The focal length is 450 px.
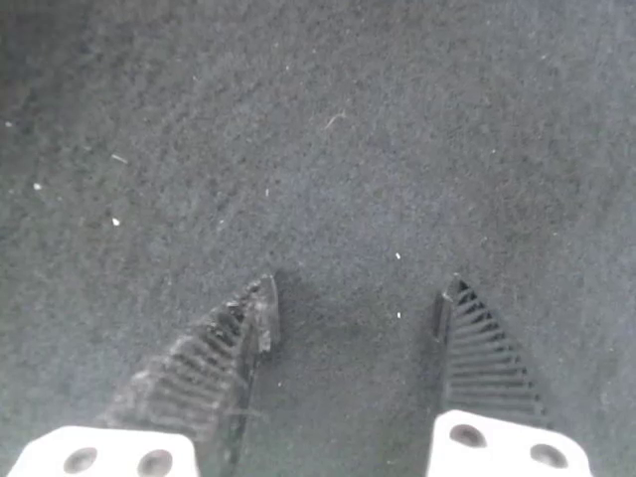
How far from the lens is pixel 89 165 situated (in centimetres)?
11.1

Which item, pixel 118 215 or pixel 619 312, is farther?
pixel 619 312

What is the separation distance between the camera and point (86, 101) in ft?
0.36

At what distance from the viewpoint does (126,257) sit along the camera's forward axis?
0.377ft

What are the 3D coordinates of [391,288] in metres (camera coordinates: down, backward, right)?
(0.017, -0.133, 0.023)

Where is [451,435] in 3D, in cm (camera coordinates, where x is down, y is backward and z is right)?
(3.3, -7.3, 2.2)

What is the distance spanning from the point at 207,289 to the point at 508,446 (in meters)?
0.08

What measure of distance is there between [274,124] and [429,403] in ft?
0.32

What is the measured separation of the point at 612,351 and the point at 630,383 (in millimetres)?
16

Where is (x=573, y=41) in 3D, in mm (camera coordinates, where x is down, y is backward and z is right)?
(-57, -134, 78)

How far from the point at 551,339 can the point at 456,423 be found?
0.09 m

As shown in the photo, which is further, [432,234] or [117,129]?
[432,234]

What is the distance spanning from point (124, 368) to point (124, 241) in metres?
0.03

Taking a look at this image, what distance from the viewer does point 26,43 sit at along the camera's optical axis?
10.5 centimetres

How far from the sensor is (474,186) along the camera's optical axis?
0.13 meters

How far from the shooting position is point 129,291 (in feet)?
0.38

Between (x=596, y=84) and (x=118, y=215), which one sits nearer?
(x=118, y=215)

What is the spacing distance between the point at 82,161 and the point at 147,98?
0.072ft

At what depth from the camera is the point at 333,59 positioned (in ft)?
0.40

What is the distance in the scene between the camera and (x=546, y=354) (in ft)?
0.49

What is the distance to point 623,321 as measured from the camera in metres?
0.15
